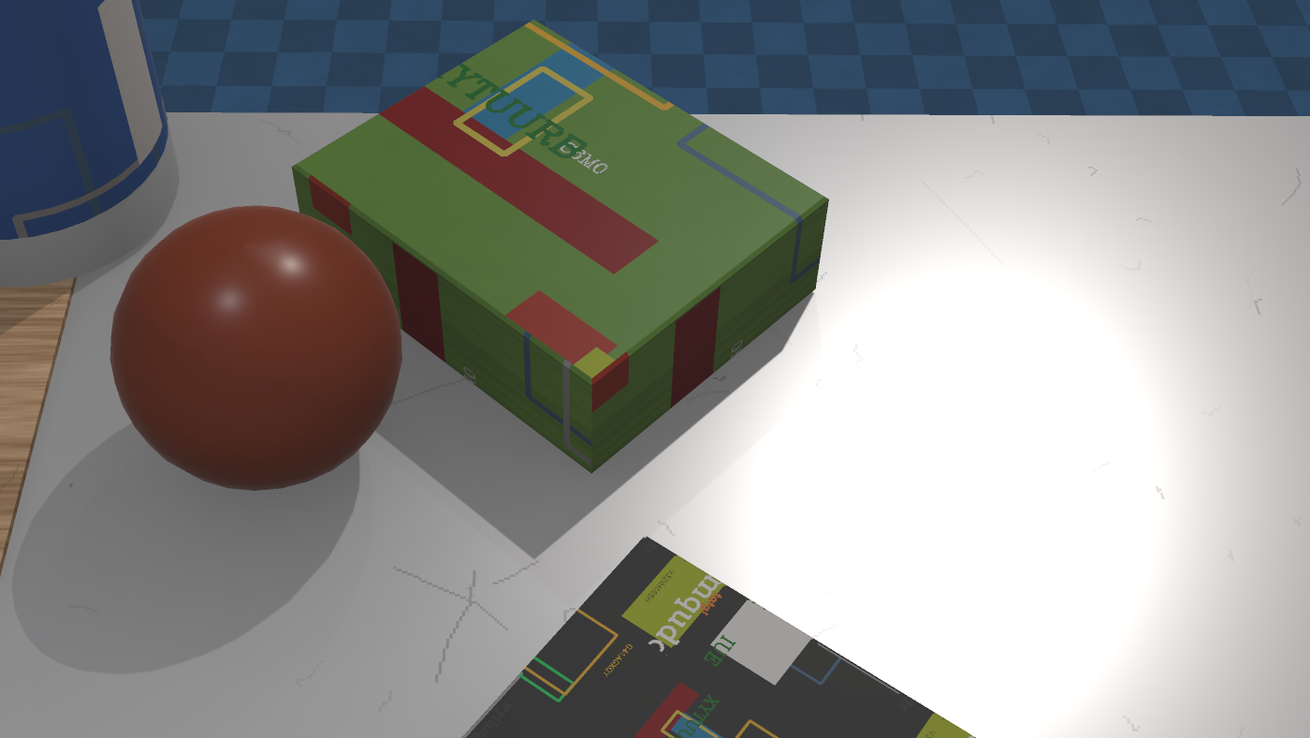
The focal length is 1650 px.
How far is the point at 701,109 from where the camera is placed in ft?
5.26

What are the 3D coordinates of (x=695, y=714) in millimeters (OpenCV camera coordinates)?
(7, 63, 300)

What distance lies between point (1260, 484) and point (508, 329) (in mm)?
163

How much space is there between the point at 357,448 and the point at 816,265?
0.12 m

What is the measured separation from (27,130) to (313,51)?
1.34m

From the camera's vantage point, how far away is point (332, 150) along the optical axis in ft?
1.21

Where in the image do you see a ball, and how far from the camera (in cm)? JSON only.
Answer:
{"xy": [255, 347], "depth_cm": 30.4}

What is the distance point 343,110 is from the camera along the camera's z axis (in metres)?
1.59

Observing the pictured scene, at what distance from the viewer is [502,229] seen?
354 millimetres

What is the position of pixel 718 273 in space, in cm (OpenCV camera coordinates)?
(1.3, -2.0, 34.8)

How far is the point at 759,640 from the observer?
1.021ft

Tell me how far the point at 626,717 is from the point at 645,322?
0.269 feet

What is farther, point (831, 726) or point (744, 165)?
point (744, 165)

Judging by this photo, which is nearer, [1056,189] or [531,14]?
[1056,189]

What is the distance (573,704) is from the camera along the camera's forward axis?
301 mm

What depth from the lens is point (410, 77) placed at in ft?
5.32

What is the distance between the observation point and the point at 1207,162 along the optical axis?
422 mm
